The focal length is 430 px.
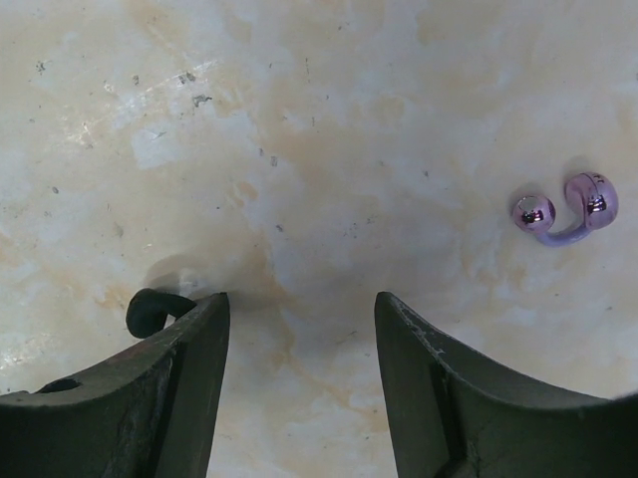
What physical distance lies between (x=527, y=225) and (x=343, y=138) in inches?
2.65

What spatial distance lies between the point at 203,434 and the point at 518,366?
0.125 m

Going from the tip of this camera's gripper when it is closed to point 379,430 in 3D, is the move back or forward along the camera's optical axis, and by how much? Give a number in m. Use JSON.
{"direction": "forward", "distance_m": 0.028}

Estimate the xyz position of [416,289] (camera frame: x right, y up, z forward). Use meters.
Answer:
(0.035, -0.018, 0.155)

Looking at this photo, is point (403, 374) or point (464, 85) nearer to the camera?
point (403, 374)

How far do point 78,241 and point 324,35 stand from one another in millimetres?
101

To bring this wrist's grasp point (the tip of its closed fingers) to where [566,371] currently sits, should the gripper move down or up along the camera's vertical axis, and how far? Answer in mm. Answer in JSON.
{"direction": "down", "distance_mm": 32}

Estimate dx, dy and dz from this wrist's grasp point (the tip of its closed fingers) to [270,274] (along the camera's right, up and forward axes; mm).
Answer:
(-11, 9, 0)

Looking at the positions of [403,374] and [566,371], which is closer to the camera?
[403,374]

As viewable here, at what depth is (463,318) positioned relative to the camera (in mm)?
161

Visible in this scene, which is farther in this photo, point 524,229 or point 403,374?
point 524,229

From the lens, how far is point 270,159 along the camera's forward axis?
0.136m

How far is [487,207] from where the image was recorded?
0.147m

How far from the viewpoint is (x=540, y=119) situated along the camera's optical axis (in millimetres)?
138

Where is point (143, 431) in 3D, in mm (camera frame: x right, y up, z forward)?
(-29, -32, 70)

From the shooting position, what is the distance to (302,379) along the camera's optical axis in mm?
165

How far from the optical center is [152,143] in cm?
13.1

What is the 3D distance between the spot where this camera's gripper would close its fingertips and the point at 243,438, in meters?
0.068

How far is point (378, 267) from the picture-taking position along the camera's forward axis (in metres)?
0.151

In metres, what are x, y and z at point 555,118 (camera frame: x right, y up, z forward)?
(0.076, 0.039, 0.138)

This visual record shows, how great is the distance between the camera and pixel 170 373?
0.085 meters

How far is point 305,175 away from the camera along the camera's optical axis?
138 mm

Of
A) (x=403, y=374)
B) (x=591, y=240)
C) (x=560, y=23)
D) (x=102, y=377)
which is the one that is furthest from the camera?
(x=591, y=240)

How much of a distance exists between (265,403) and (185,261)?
0.066 metres

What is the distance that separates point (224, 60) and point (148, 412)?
0.097 meters

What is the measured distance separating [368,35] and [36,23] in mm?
93

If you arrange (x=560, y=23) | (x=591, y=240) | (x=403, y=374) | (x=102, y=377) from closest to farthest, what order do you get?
(x=102, y=377)
(x=403, y=374)
(x=560, y=23)
(x=591, y=240)
